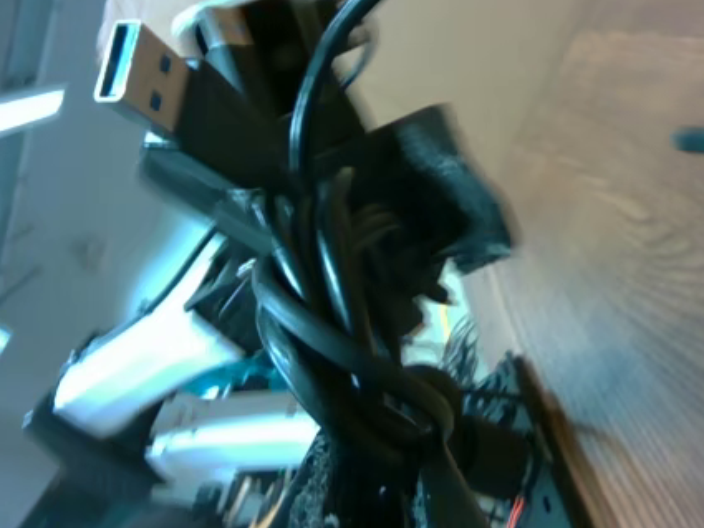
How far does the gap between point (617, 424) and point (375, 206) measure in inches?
12.21

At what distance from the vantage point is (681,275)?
39.2 centimetres

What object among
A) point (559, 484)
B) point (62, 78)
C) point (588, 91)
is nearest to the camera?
point (559, 484)

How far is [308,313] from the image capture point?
3.80 inches

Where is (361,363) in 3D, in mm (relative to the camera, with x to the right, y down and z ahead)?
(2, 17, 90)

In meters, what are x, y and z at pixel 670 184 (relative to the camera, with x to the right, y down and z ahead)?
(0.280, -0.070, 0.447)

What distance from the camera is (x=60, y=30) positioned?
320.7 centimetres

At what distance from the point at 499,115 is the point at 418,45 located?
0.575 ft

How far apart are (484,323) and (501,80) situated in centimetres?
41.4

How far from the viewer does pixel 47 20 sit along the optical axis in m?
3.177

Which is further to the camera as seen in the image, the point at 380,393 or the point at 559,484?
the point at 559,484

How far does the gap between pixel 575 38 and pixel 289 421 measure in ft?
2.385

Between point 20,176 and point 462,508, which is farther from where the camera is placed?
point 20,176

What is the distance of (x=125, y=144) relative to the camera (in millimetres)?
3467

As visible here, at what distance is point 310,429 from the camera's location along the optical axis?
0.427m

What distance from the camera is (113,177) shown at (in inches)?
139.28

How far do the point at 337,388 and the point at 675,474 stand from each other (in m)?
0.338

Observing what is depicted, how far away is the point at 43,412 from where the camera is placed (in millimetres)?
435

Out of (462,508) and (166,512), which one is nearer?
(462,508)

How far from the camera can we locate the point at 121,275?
373.6cm

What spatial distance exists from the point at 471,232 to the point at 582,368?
0.333 meters

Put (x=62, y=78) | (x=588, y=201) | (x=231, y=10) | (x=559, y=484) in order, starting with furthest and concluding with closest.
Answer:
(x=62, y=78)
(x=588, y=201)
(x=559, y=484)
(x=231, y=10)

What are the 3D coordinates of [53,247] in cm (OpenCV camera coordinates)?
(-193.1, -10.9, 367.6)
